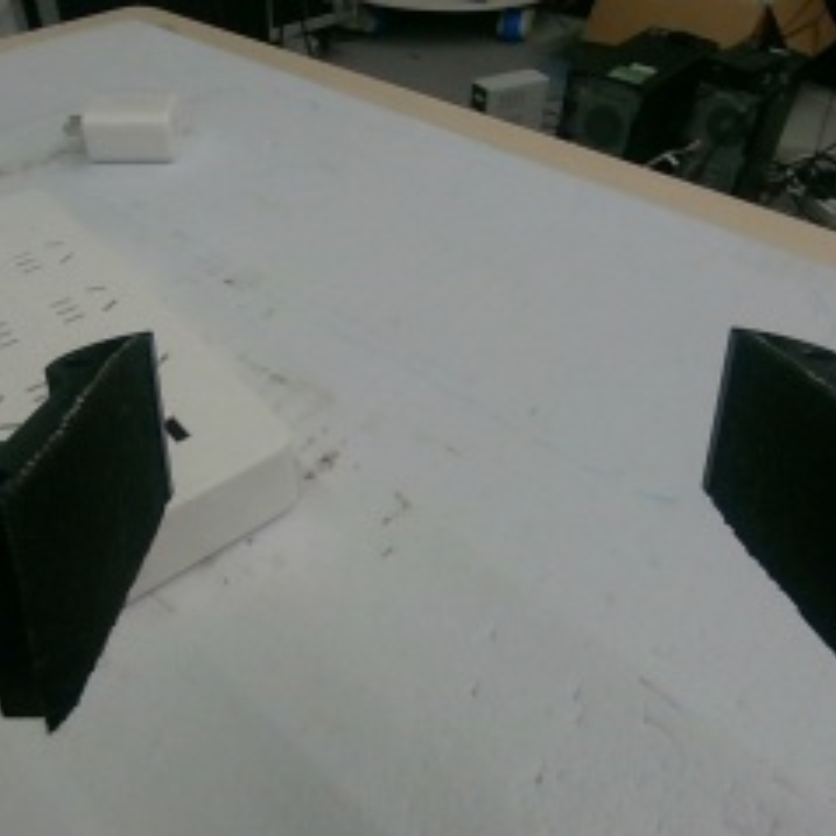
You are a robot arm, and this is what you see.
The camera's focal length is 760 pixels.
[request] how wide the charger is? [mm]
[reply] 38 millimeters
[request] What depth would a depth sensor at the camera report for the charger? [mm]
[reply] 433 millimeters
